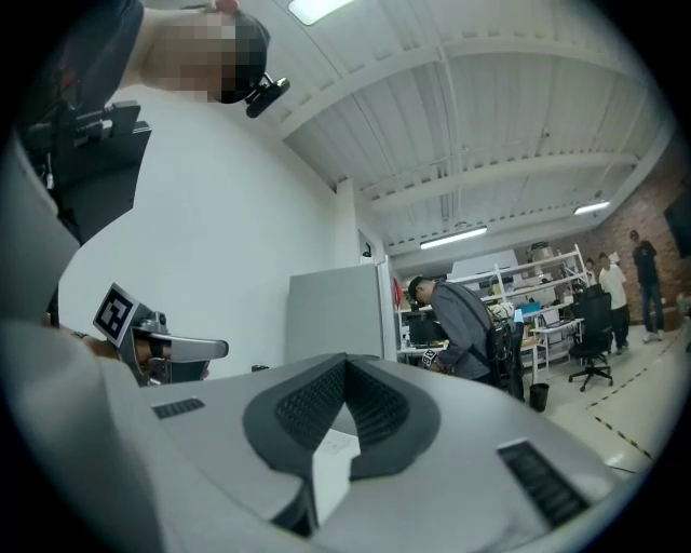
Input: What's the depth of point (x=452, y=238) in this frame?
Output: 2.426 meters, roughly.
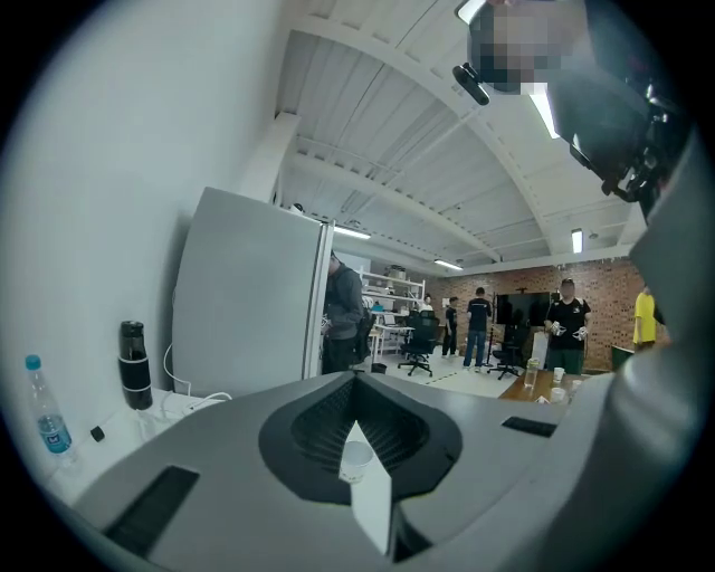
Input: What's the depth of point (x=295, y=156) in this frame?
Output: 1.790 meters, roughly.
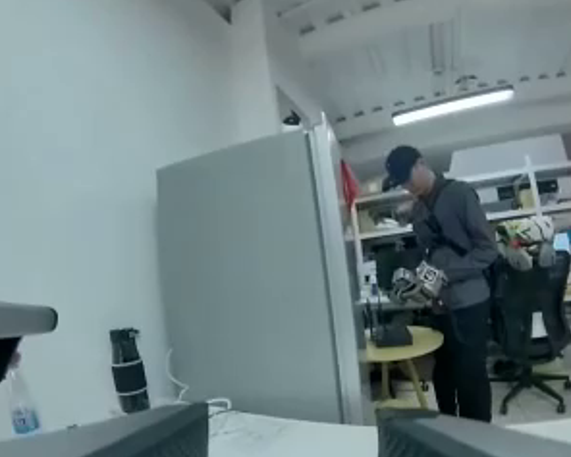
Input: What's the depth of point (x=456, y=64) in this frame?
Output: 2.492 meters, roughly.
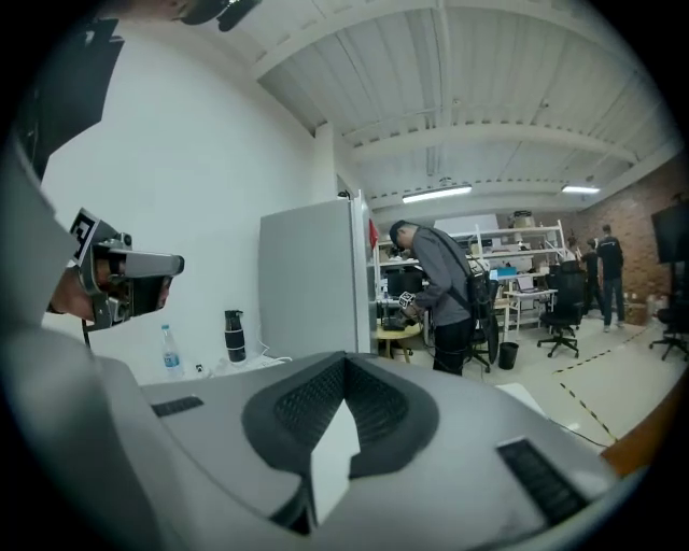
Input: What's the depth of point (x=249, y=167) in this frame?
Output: 0.841 meters, roughly.
